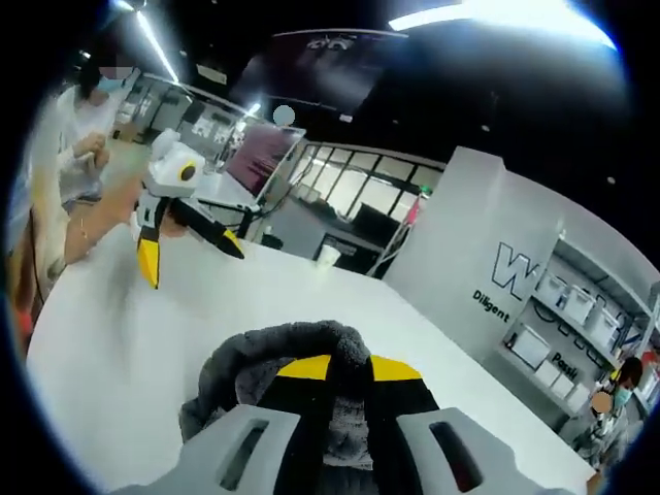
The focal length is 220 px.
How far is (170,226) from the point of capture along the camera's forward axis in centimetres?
24.2

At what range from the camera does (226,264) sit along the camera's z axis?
47.4 cm

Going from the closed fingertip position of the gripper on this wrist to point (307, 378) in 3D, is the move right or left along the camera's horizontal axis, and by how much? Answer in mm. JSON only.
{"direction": "left", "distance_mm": 25}

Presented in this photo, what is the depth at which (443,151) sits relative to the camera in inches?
119.47

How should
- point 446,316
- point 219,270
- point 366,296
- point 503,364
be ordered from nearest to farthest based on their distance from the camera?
1. point 219,270
2. point 366,296
3. point 503,364
4. point 446,316

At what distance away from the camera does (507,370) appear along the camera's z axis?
1553 mm

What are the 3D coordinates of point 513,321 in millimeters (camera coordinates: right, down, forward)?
(1431, 532, 1337)

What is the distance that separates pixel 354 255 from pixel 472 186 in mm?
1808

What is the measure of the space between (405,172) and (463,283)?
245.3 cm

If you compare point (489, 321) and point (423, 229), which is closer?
point (489, 321)

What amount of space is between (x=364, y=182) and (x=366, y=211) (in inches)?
40.11

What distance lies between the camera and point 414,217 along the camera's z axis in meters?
2.625

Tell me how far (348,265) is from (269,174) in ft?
7.374

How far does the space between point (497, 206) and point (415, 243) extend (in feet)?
3.977

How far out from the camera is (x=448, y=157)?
9.770 feet

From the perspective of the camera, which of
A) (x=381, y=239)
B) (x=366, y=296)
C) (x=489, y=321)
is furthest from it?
(x=381, y=239)

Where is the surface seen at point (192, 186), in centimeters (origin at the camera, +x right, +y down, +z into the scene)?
(-20.1, -9.7, 23.6)

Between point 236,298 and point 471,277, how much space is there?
8.297ft

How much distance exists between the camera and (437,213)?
2.608 m

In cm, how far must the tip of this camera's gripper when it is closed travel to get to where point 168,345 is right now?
25.4

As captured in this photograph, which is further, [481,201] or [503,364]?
[481,201]

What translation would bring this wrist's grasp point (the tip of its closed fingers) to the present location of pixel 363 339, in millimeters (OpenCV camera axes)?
(45, 145, 373)

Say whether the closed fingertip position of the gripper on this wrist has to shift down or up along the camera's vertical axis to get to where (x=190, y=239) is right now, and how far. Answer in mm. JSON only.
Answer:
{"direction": "up", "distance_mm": 100}

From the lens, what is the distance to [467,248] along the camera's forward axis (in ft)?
7.580

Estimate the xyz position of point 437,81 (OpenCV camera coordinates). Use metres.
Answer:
(1.225, -2.208, 1.880)

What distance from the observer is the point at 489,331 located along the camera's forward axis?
6.252ft

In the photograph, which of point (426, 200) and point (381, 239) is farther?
point (381, 239)
